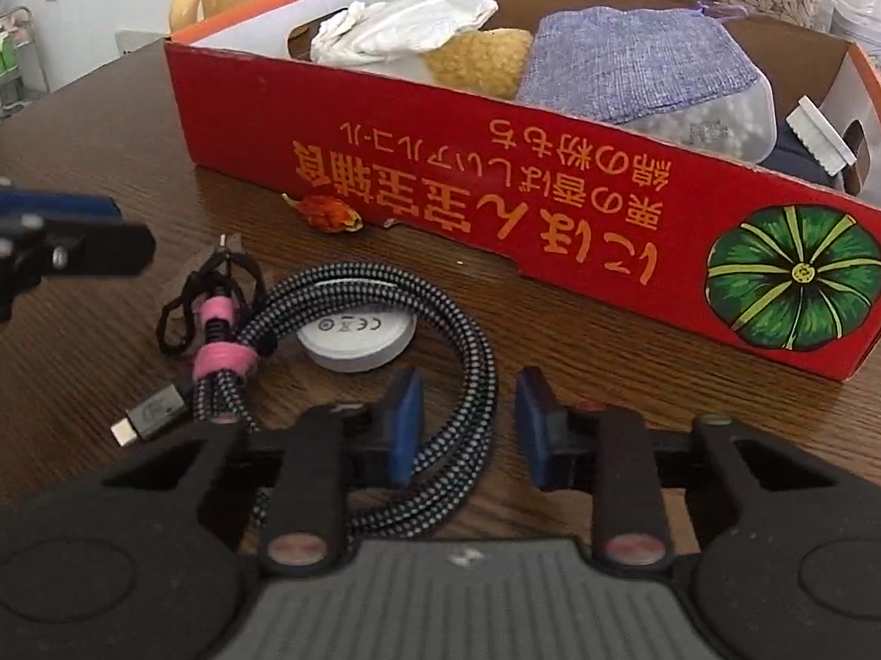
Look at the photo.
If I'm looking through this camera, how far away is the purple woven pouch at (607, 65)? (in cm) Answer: around 21.1 centimetres
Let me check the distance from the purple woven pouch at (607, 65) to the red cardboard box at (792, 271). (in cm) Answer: around 10.5 centimetres
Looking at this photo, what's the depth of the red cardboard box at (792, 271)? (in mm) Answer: around 157 millimetres
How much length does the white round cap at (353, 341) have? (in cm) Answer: around 3.2 centimetres
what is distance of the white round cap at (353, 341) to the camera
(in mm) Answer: around 160 millimetres
